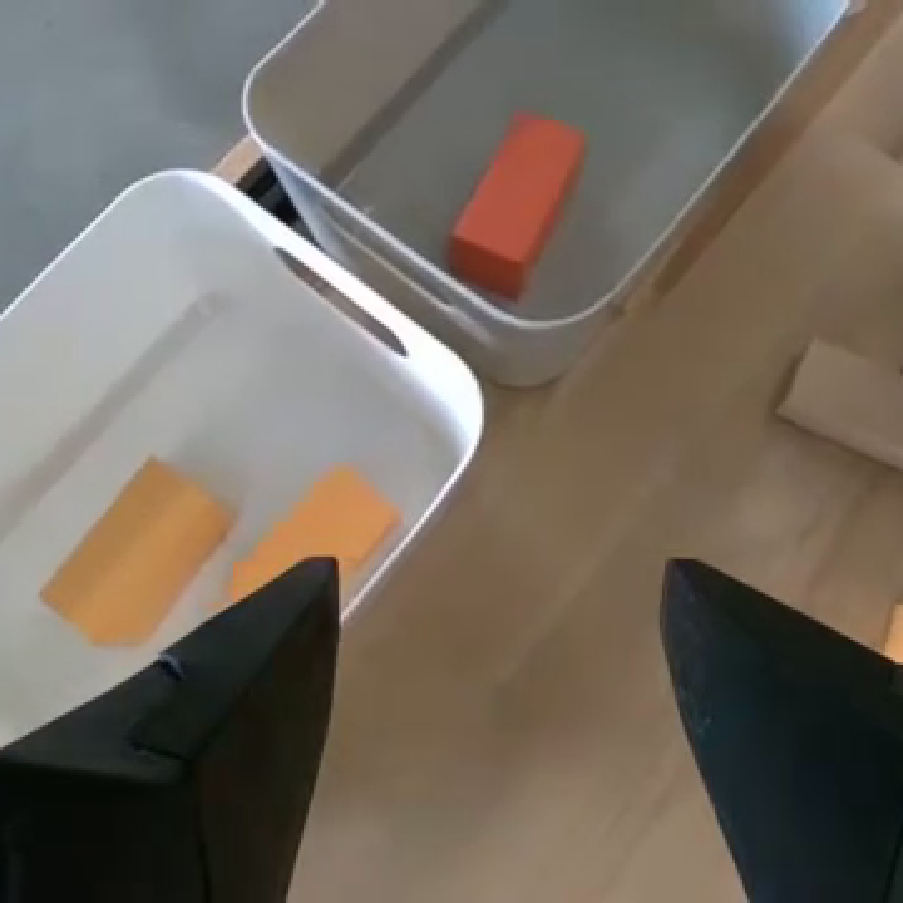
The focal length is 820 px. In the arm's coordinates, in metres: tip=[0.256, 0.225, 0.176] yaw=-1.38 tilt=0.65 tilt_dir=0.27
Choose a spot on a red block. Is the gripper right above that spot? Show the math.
Red block: at (515, 204)
Spot straight below the gripper: (502, 665)
Offset right in the picture ≈ 0.008 m
Offset up in the picture ≈ 0.163 m
Picture right, in the arm's axes = (cos(yaw), sin(yaw)) = (cos(-1.38), sin(-1.38)) = (0.190, -0.982)
Picture up, in the arm's axes = (-sin(yaw), cos(yaw)) = (0.982, 0.190)
Move = offset right · picture right + offset up · picture up = 0.008 · (0.190, -0.982) + 0.163 · (0.982, 0.190) = (0.162, 0.023) m
New position = tip + move = (0.256, 0.225) + (0.162, 0.023) = (0.418, 0.248) m
Distance to move = √(0.162² + 0.023²) = 0.164 m
Lined up (within 0.02 m)? 0.164 ≥ 0.02, so no
